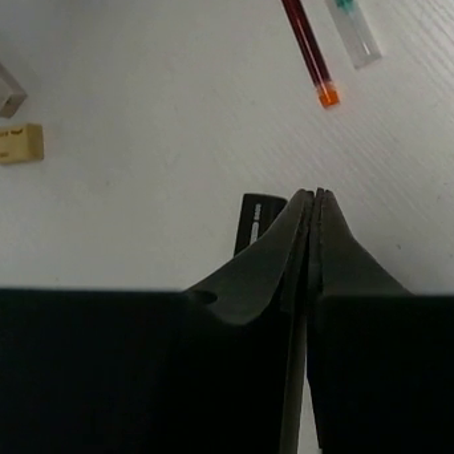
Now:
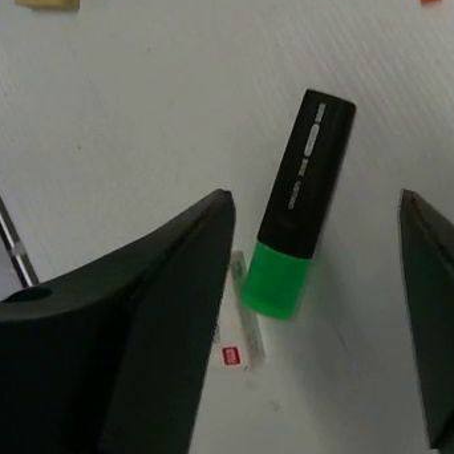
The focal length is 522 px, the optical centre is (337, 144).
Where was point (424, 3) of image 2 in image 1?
[325, 107]
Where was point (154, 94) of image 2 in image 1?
[118, 221]
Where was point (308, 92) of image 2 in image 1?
[246, 195]
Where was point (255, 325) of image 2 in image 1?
hidden
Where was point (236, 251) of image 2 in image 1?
hidden
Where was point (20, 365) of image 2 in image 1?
on the gripper
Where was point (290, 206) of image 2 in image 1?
hidden
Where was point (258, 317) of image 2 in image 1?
hidden
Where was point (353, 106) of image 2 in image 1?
[285, 201]
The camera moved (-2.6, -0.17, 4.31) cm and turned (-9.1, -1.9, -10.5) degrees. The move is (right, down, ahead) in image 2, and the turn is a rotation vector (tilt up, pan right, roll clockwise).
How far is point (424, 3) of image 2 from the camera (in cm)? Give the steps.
Same point in image 1: (325, 107)
Lens distortion: small
Without the rotation = (325, 107) rotated by (9.1, 1.9, 10.5) degrees = (357, 22)
Disparity in x = 357 − 424 = -67 px
Pixels from centre = 357 − 337 = 20 px
Depth = (focal length × move right − pixels from centre × move ahead) ÷ disparity = (522 × (-2.6) − 20 × 4.31) ÷ (-67) = (-1357.2 − 86.2) ÷ (-67) = -1443.4 ÷ (-67) = 21.5 cm
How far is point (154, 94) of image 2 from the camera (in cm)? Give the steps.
Same point in image 1: (118, 221)
Lens distortion: small
Without the rotation = (118, 221) rotated by (9.1, 1.9, 10.5) degrees = (136, 99)
Disparity in x = 136 − 154 = -18 px
Pixels from centre = 136 − 337 = -201 px
Depth = (focal length × move right − pixels from centre × move ahead) ÷ disparity = (522 × (-2.6) − (-201) × 4.31) ÷ (-18) = (-1357.2 − (-866.31)) ÷ (-18) = -490.89 ÷ (-18) = 27.3 cm
